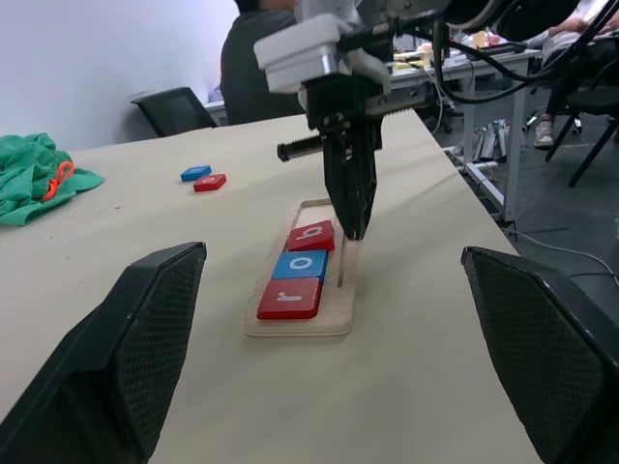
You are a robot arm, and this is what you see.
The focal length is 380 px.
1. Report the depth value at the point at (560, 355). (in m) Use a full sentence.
The distance between the lens and the point at (560, 355) is 0.063 m.
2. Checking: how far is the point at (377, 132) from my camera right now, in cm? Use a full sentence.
In this image, the depth of the point at (377, 132) is roughly 24.0 cm.
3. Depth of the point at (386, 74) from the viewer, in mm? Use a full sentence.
From the viewpoint of this photo, the point at (386, 74) is 223 mm away.
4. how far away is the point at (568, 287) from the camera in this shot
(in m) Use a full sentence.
The z-distance from the camera to the point at (568, 287) is 0.068 m.
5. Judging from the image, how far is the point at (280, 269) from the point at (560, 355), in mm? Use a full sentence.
Taking depth into account, the point at (280, 269) and the point at (560, 355) are 175 mm apart.
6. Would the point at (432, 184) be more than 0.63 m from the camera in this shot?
Nope.
